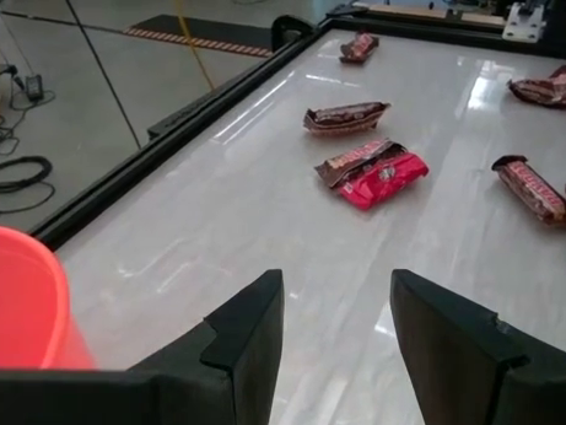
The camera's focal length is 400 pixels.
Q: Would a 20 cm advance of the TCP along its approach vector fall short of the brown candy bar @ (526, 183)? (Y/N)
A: Y
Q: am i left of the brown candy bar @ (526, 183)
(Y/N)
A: Y
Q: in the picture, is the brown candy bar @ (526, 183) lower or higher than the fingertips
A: higher
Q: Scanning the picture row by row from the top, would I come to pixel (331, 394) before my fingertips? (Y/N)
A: N
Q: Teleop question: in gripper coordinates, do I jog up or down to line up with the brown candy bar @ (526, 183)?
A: down
